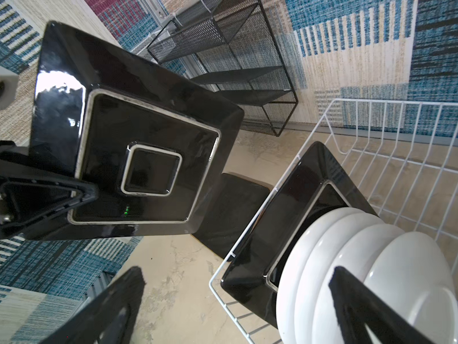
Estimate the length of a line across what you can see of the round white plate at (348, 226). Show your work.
Actual size ≈ 14.3 cm
Opposite edges: (294, 324), (361, 213)
Size in the image = sqrt((361 - 294)^2 + (324 - 213)^2) = 130 px
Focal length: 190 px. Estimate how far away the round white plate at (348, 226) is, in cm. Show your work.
Depth = focal length * actual size / size in the image = 190 * 14.3 / 130 = 20.9 cm
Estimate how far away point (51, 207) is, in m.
0.188
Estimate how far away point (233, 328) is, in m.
0.381
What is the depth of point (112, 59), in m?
0.176
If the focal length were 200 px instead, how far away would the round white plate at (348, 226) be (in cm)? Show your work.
Depth = focal length * actual size / size in the image = 200 * 14.3 / 130 = 22.0 cm
